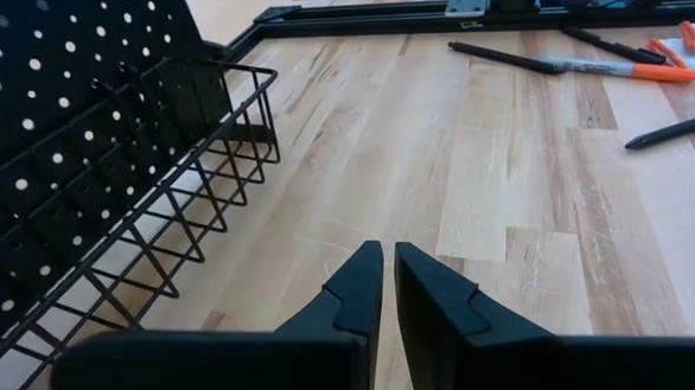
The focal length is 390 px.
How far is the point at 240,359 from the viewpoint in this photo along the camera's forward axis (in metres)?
0.035

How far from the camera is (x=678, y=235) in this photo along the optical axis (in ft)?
0.763

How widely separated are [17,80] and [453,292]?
0.898ft

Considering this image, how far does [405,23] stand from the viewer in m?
0.522

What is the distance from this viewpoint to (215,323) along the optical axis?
0.785ft

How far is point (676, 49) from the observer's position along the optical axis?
0.374m

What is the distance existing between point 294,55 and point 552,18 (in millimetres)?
333

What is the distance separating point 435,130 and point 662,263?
19.5 cm

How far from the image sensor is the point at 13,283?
231mm

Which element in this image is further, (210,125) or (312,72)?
(312,72)

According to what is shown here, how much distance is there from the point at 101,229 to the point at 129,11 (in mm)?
163

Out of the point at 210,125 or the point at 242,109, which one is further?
the point at 210,125

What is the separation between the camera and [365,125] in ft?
1.237

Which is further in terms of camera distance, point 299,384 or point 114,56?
point 114,56

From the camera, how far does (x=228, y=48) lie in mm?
537

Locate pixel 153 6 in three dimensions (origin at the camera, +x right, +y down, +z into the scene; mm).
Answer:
(-154, -149, 303)

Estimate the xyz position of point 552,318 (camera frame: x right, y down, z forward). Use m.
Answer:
(0.112, 0.068, 0.208)

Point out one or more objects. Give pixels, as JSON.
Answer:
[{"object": "basket", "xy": [150, 215]}]
